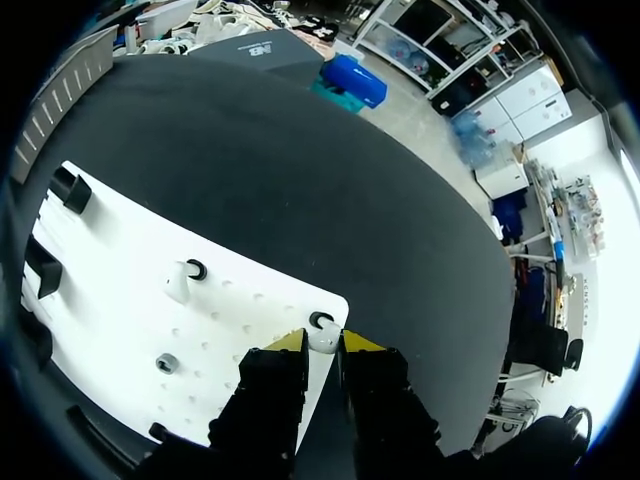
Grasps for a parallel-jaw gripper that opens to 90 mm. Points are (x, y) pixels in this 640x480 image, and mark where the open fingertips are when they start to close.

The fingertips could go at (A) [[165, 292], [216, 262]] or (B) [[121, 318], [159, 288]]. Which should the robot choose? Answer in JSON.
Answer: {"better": "A", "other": "misses"}

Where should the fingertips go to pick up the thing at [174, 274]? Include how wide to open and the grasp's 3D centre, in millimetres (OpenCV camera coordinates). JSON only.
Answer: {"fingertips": [[165, 273], [216, 283]], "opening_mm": 32, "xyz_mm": [-73, 15, 98]}

